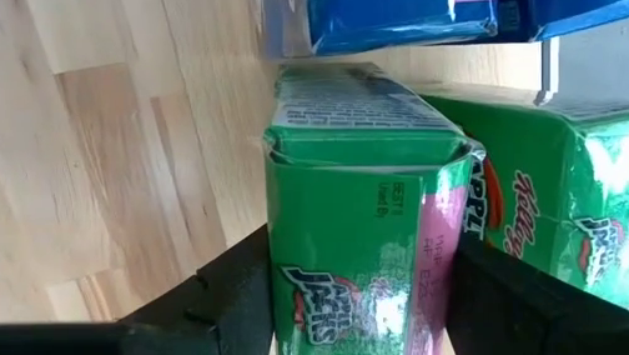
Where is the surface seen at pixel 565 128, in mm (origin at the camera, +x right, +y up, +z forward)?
(65, 13, 103)

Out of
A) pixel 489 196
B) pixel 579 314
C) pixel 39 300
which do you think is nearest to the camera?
pixel 579 314

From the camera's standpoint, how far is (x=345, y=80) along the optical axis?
140 millimetres

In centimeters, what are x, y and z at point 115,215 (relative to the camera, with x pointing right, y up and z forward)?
(-12.0, -2.3, 24.5)

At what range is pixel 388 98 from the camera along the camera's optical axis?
0.356 ft

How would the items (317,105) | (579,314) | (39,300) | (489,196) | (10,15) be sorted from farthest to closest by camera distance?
(39,300) > (10,15) > (489,196) > (317,105) > (579,314)

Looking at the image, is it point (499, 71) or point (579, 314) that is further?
point (499, 71)

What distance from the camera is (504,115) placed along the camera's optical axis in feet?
0.40

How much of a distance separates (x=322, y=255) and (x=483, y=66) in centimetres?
18.8

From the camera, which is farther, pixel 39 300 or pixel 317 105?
pixel 39 300

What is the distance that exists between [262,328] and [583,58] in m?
1.57

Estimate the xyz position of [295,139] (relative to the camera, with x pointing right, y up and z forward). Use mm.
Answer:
(-4, 7, 75)

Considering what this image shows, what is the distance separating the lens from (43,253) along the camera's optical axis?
241 millimetres

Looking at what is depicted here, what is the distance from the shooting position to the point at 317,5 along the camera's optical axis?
0.08 metres

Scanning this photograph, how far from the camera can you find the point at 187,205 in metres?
0.25

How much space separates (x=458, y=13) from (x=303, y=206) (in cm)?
5.1

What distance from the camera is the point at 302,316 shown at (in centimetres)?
8.3

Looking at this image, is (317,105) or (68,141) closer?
(317,105)

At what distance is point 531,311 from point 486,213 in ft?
0.25

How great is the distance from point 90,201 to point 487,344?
0.762 feet

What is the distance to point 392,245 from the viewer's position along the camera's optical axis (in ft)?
0.26

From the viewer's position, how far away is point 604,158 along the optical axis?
0.336ft

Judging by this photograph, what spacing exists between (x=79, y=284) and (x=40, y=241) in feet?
0.11
